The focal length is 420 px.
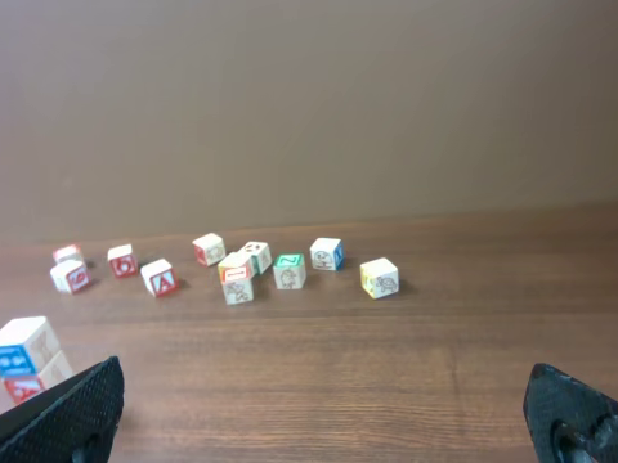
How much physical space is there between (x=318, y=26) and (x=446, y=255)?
331mm

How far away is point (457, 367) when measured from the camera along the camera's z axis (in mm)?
345

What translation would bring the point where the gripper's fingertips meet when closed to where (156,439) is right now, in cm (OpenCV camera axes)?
(-11.9, 12.4, 22.6)

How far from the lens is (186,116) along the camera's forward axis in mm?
598

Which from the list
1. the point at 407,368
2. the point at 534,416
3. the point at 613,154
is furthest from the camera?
the point at 613,154

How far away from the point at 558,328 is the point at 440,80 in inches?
13.36

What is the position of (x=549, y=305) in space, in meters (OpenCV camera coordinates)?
(0.237, 0.073, 0.401)

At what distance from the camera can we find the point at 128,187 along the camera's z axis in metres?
0.657

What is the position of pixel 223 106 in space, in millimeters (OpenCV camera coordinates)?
(-119, -175, 586)

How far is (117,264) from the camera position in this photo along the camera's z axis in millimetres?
561

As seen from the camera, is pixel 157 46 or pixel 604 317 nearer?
pixel 604 317

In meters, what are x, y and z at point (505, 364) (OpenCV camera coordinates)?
(0.164, 0.111, 0.341)

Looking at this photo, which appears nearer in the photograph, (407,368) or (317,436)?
(317,436)

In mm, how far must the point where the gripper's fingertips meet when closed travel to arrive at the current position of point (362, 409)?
251

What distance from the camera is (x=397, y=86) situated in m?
0.551

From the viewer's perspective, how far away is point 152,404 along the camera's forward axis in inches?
13.95

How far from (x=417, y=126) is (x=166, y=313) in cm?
40.2

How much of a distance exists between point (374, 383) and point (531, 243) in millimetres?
302

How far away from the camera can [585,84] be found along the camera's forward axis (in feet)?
1.721

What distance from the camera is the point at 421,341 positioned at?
380 mm

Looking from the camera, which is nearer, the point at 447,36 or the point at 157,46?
the point at 447,36

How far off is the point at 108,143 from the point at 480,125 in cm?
53.7

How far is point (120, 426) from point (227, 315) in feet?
0.489

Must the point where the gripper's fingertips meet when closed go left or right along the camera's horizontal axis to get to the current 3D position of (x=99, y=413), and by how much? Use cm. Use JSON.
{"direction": "left", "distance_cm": 4.7}

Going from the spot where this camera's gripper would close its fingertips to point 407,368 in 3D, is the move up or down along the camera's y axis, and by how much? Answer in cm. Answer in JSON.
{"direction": "down", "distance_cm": 8.2}

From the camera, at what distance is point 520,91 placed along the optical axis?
21.14 inches

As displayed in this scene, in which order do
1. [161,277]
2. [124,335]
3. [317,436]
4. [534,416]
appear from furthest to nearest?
1. [161,277]
2. [124,335]
3. [317,436]
4. [534,416]
